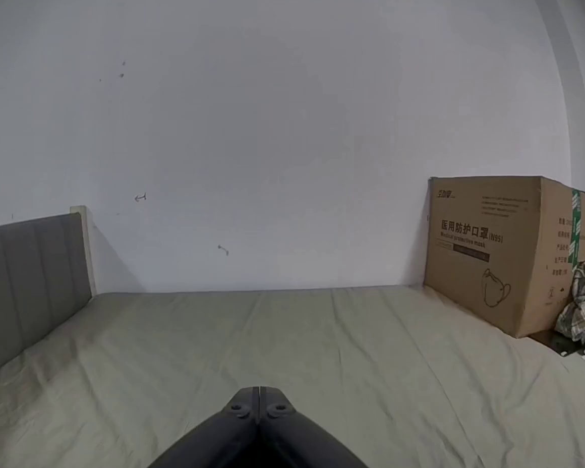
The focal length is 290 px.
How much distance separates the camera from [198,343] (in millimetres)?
671

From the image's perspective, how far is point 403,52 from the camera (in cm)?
112.6

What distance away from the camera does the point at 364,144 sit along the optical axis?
3.797 feet

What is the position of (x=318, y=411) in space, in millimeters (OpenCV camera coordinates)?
(54, 313, 444)

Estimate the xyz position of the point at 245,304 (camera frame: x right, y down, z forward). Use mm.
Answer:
(-164, 246, 971)

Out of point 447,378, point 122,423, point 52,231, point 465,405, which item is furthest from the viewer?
point 52,231

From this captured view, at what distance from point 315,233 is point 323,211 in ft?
0.316

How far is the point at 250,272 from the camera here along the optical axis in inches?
45.04

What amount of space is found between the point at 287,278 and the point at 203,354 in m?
0.590

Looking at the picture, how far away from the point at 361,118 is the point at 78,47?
1311 mm

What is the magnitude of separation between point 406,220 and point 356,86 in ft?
2.035

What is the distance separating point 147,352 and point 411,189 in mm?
1195

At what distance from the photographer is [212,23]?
0.983 m

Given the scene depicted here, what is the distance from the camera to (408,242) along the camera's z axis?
1251 mm

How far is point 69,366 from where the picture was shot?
1.582ft

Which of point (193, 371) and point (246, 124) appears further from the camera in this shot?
point (246, 124)

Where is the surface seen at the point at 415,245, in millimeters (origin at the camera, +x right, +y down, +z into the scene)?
(573, 44, 1259)

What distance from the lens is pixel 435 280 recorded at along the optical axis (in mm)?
1185

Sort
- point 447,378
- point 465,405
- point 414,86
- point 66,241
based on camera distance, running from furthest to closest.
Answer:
point 414,86, point 66,241, point 447,378, point 465,405

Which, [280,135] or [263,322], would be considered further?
[280,135]

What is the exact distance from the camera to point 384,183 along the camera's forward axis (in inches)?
47.05

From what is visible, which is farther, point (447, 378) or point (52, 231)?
point (52, 231)

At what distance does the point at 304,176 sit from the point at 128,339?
2.811ft
